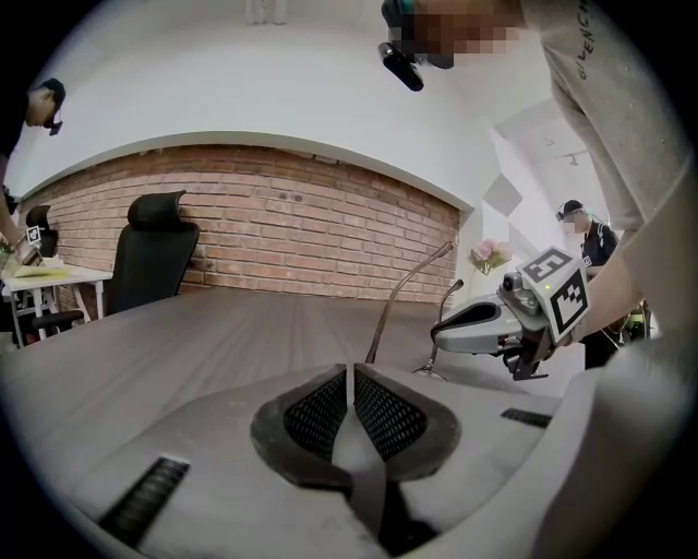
What's the z-distance of point column 482, row 154 from the camera? Round it.

31 in

From the camera's point of view, which is nearer: point column 497, row 280 or point column 279, row 185?

point column 279, row 185

I want to know how far the brick wall at column 305, row 235 is from the camera. Round it.

29 in

Is point column 382, row 357 less than 20 in away from where the picture was taken? (yes/no)

yes

distance from point column 279, row 185 to the brick wall at column 305, row 235? Round it.

11 in

what's the real distance point column 290, row 331 to point column 382, row 340
Round it.

7 in

distance from point column 358, row 341 to point column 497, row 280? Round it.

47 in

Where along the depth axis is point column 358, row 341, counting from the camera? Round it.

12 in

